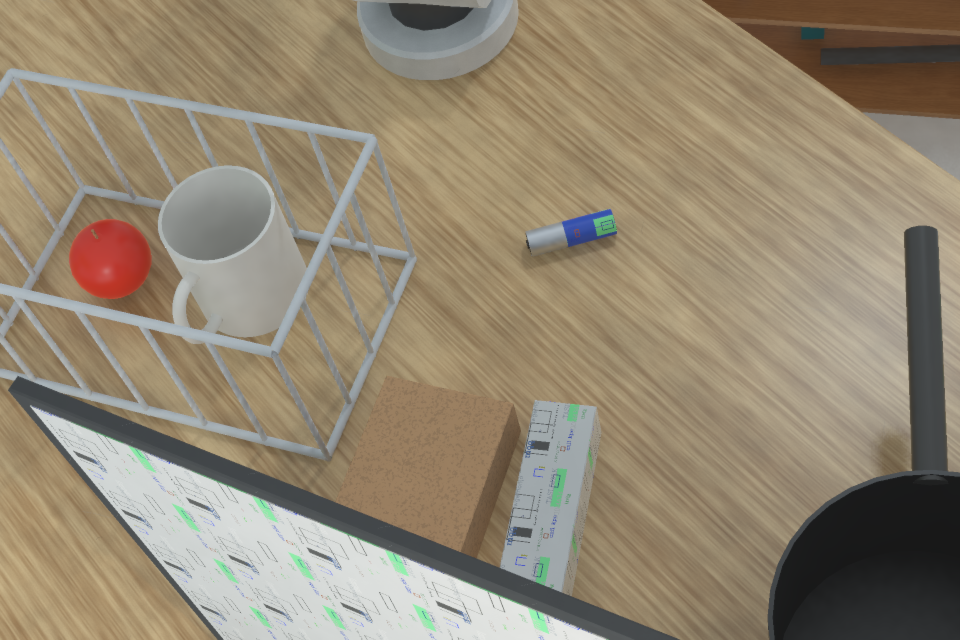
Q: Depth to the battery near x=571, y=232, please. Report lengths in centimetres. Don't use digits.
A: one hundred twenty centimetres
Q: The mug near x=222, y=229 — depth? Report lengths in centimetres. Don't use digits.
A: one hundred twenty-four centimetres
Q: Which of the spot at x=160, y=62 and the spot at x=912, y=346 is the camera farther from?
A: the spot at x=160, y=62
